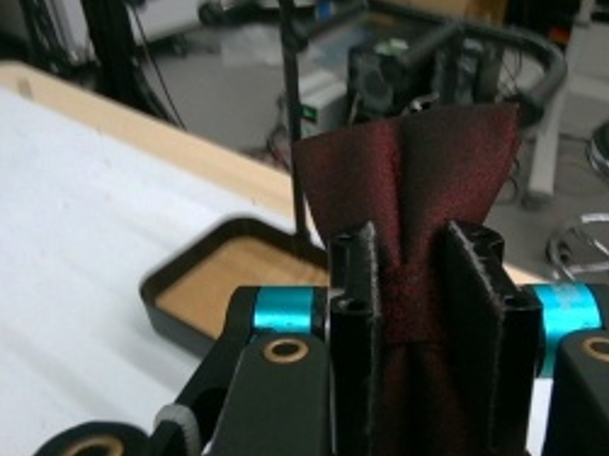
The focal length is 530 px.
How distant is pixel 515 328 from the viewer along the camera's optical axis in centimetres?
7.4

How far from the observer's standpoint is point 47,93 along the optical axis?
635 millimetres

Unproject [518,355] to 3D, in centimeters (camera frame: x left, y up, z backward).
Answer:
(-3.2, -1.9, -7.5)

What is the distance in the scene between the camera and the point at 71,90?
0.639 meters

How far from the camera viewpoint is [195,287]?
0.344 meters

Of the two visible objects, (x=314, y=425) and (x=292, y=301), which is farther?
(x=292, y=301)

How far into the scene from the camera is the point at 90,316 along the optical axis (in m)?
0.346

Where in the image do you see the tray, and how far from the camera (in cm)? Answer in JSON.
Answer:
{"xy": [195, 275], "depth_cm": 35.1}

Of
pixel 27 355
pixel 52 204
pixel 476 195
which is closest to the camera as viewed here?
pixel 476 195

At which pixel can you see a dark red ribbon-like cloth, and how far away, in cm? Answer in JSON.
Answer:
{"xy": [423, 200], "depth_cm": 12.1}

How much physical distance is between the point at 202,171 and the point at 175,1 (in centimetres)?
211.9

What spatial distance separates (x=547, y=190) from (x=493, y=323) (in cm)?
155.9

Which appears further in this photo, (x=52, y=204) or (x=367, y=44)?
(x=367, y=44)

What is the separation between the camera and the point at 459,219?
0.120 m

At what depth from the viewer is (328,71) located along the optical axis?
2.282 m

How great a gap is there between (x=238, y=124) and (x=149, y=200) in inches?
59.08

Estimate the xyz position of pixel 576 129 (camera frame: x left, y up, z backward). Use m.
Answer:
(-1.015, 0.368, -1.887)

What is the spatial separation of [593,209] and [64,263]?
4.920 feet

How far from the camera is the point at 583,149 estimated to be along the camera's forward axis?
173.4cm
